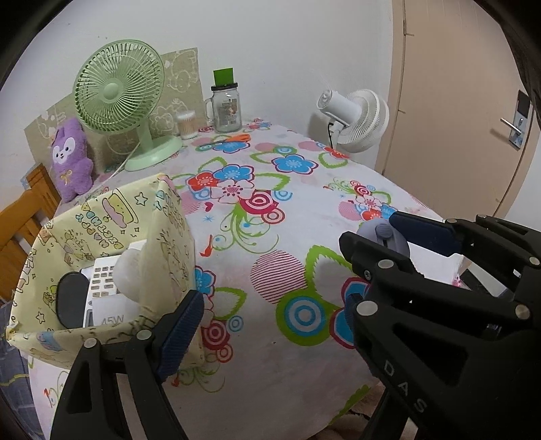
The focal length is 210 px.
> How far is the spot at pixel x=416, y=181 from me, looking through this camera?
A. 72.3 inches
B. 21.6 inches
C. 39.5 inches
C
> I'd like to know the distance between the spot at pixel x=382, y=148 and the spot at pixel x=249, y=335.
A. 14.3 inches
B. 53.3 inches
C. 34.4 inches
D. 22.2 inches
B
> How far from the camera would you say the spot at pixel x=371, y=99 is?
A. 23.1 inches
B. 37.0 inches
A
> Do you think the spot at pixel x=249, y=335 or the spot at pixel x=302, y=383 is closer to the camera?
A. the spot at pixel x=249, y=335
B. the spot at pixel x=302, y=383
B
